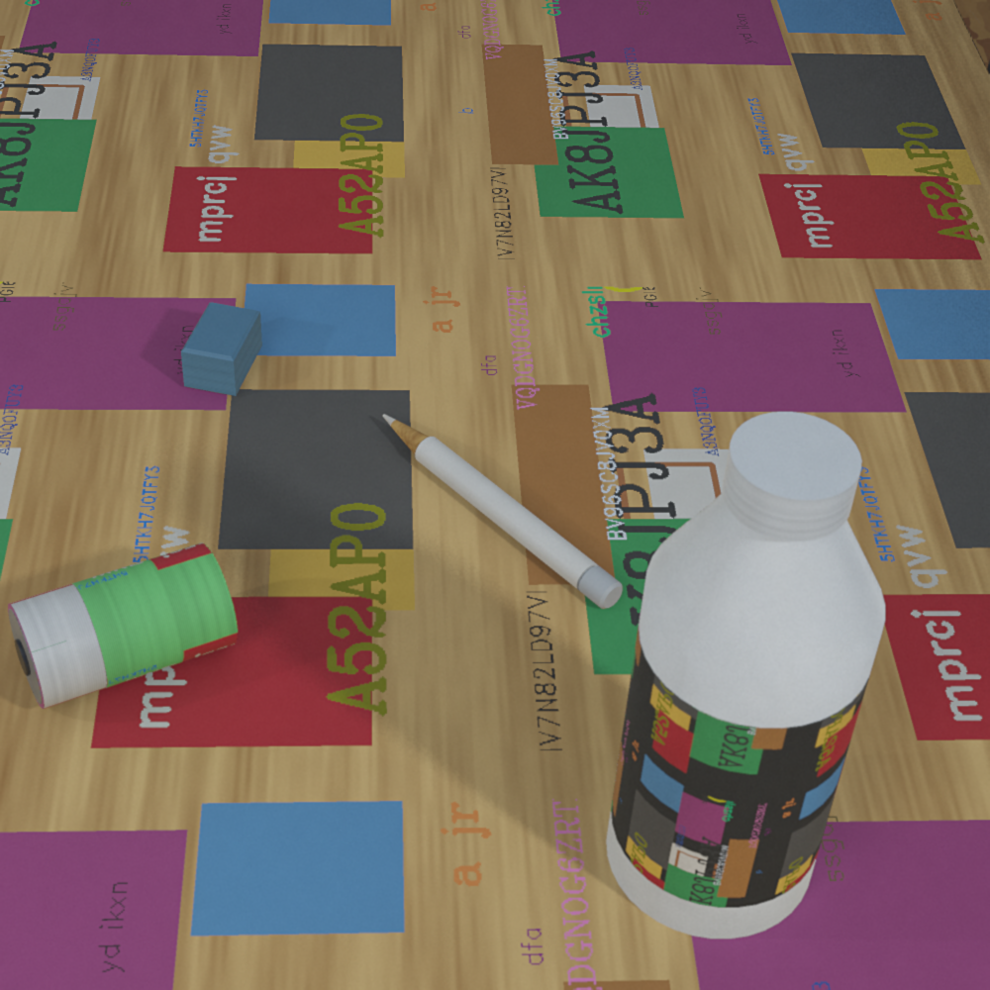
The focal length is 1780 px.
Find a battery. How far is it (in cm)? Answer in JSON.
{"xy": [123, 624], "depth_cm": 52.4}
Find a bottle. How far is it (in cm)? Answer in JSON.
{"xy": [745, 686], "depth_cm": 41.8}
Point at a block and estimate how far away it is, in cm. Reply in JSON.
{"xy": [222, 348], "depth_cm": 63.5}
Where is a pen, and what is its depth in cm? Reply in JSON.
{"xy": [511, 516], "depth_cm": 59.3}
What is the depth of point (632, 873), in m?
0.490
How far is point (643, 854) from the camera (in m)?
0.480
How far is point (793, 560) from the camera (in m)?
0.409
